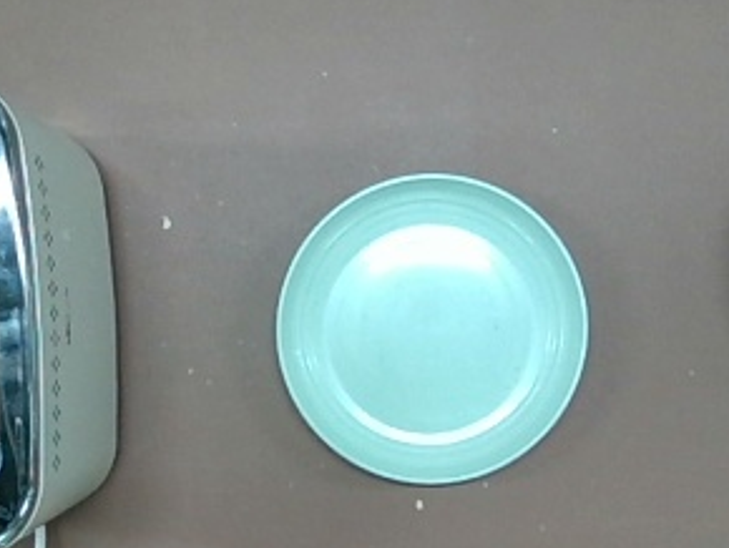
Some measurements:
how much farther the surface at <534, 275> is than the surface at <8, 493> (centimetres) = 17
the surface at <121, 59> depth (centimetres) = 66
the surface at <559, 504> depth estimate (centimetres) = 65
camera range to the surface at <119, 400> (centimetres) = 65
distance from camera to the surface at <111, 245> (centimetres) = 65
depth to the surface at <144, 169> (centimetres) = 65
